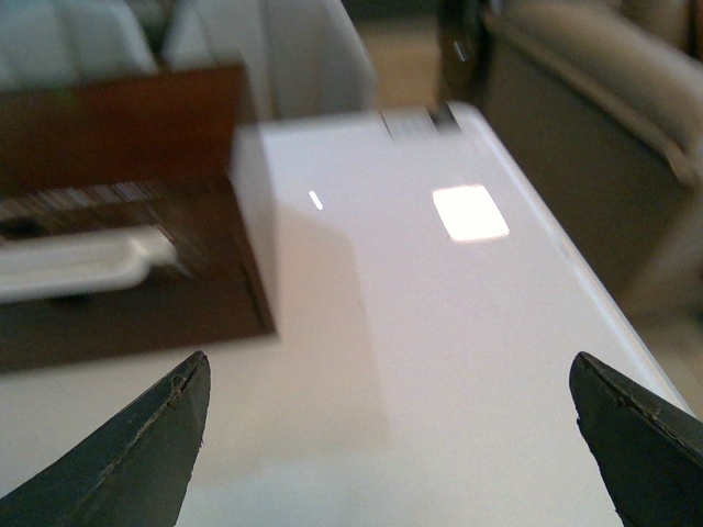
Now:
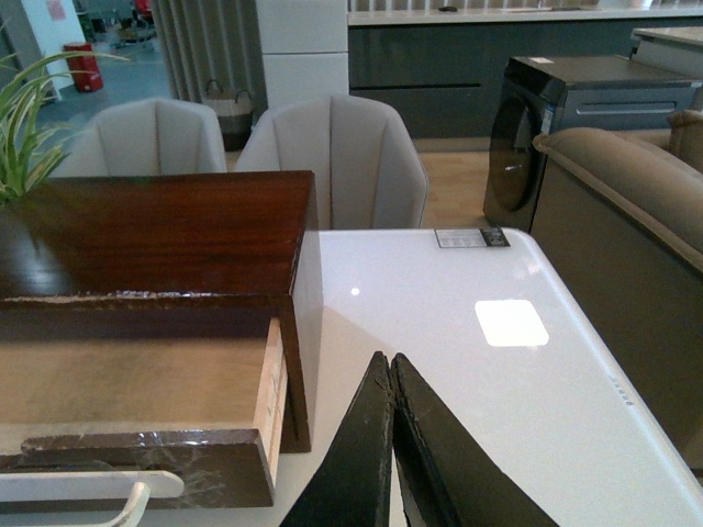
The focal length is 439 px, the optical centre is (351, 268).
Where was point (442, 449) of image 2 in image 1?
on the gripper
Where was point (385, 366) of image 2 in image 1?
on the gripper
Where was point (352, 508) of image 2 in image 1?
on the gripper
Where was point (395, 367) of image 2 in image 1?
on the gripper
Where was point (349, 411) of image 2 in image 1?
on the gripper
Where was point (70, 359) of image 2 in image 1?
out of view
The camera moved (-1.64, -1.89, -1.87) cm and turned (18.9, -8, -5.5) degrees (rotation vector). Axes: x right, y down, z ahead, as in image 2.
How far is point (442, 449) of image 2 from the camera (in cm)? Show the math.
In image 1: it moves with the camera, so can't triangulate
Depth: about 6.9 cm
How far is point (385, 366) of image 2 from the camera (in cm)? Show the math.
In image 1: it moves with the camera, so can't triangulate
Depth: about 9.2 cm
